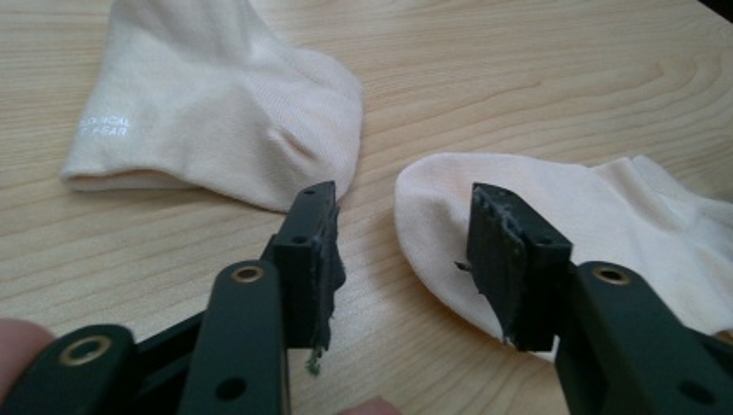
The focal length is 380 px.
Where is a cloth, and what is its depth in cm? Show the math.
Location: (222, 111)
Endpoints: (96, 88), (362, 116)
Span in the image = √((362 - 96)² + (116 - 88)²) = 267 px
Actual span ≈ 9.2 cm
Depth = focal length × actual span / span in the image = 380 × 9.2 / 267 = 13.1 cm
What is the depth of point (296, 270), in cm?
7.2
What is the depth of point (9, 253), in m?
0.101
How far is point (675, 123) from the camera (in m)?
0.234
